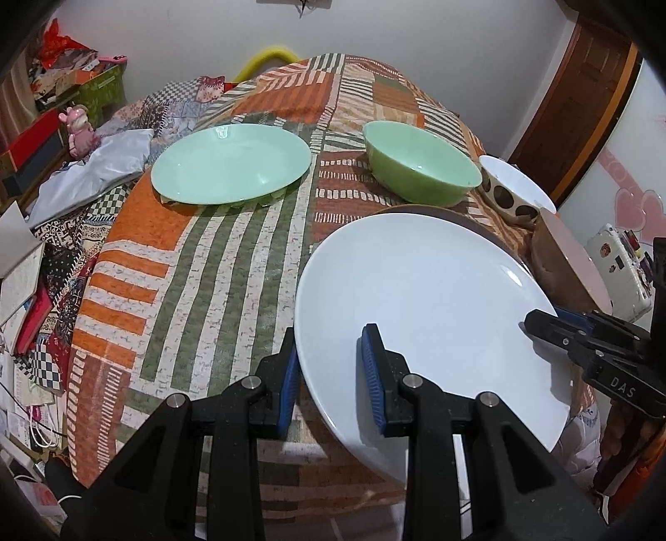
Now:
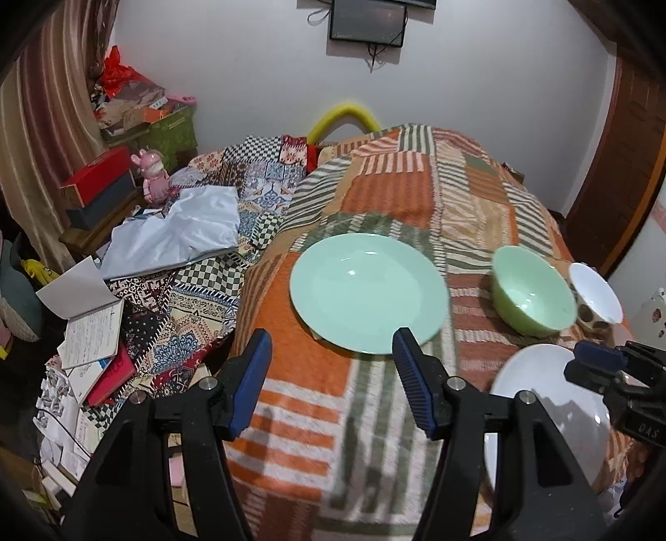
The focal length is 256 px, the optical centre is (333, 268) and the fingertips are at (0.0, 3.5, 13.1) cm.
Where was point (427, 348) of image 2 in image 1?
[278, 204]
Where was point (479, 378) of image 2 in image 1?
[334, 228]
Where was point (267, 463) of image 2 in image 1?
[93, 320]
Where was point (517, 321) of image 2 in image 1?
[396, 181]
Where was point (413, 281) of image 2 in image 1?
[275, 151]
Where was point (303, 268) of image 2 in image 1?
[170, 153]
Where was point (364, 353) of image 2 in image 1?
[207, 205]
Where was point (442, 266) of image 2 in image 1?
[318, 145]
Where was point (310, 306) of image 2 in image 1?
[165, 178]
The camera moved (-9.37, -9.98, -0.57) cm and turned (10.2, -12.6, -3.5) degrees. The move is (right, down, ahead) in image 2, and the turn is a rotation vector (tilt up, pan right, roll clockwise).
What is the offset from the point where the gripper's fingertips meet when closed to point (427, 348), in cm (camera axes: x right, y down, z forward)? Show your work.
In image 1: (278, 204)
Lens distortion: too large to triangulate
Estimated depth ≈ 24.1 cm
Right of the camera ≈ 9.6 cm
Down from the camera ≈ 8.2 cm
Offset = (right, down, depth) − fingertips = (9.6, 8.2, 24.1) − (0.0, 3.5, 13.1) = (9.6, 4.7, 11.0) cm
Is that point where the fingertips would close? no
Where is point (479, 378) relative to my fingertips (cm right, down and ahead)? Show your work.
In image 1: (334, 228)
Lens distortion: too large to triangulate
Estimated depth ≈ 20.6 cm
Right of the camera ≈ 14.3 cm
Down from the camera ≈ 10.8 cm
Offset = (right, down, depth) − fingertips = (14.3, 10.8, 20.6) − (0.0, 3.5, 13.1) = (14.3, 7.3, 7.5) cm
Is that point where the fingertips would close? no
